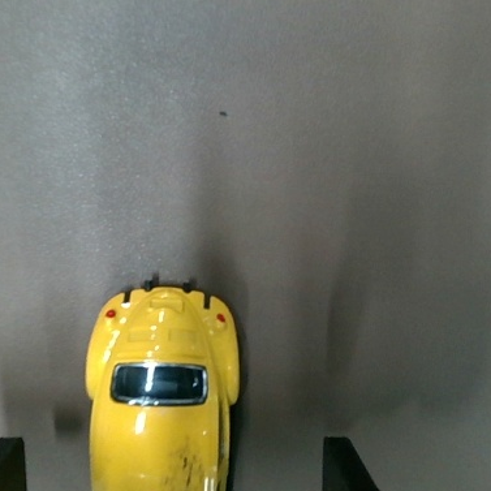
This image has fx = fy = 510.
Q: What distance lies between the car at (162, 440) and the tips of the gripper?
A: 1.4 in
